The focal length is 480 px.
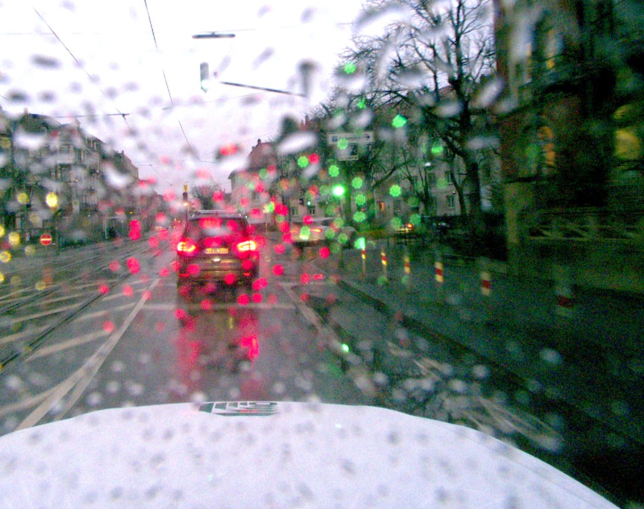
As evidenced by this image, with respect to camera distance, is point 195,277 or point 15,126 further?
point 15,126

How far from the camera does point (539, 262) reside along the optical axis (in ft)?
34.9

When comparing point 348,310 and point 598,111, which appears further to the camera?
point 598,111

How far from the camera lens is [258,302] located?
9.31 meters

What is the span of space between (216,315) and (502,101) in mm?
16467

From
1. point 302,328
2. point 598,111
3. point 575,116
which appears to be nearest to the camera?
point 302,328

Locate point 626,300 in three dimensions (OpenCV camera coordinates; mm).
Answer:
(4370, 624, 8263)

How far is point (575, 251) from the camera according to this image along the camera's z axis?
9703mm

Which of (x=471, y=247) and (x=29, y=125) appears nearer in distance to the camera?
(x=471, y=247)

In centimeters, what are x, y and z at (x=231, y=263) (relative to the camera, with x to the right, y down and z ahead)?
(-192, 18, 962)

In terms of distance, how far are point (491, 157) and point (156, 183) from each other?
760 inches

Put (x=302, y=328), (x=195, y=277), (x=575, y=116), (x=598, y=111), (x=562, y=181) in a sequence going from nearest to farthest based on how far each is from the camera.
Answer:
(x=302, y=328) < (x=195, y=277) < (x=562, y=181) < (x=598, y=111) < (x=575, y=116)

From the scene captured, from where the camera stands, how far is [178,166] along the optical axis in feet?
86.4

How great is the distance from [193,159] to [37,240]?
9766 millimetres

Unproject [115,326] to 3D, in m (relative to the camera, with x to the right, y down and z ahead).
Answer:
(-3.12, 1.07, 6.80)

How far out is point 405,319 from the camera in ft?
25.8

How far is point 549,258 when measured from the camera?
10337 millimetres

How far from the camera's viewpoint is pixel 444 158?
5231 cm

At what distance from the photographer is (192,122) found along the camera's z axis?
2650 centimetres

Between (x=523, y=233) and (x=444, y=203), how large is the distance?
54.2 metres

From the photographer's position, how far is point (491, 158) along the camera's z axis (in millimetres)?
12466

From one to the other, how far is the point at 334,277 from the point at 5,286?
1978 cm

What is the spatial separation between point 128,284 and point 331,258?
8.75m
